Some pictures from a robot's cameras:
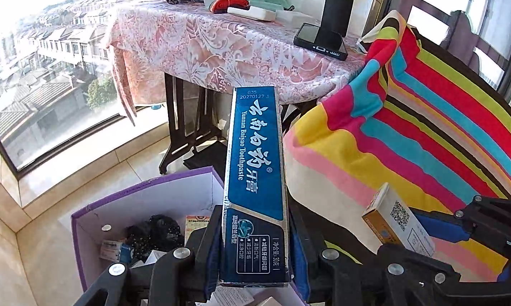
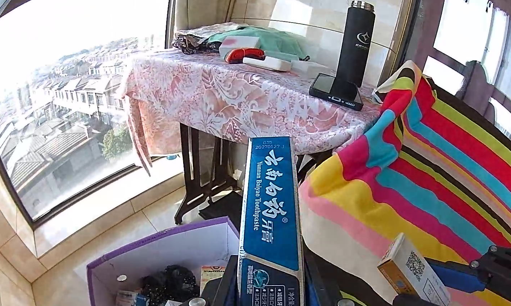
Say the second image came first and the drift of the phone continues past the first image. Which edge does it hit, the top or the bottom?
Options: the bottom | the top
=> the top
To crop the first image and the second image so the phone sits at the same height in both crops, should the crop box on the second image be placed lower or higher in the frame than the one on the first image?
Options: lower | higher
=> lower
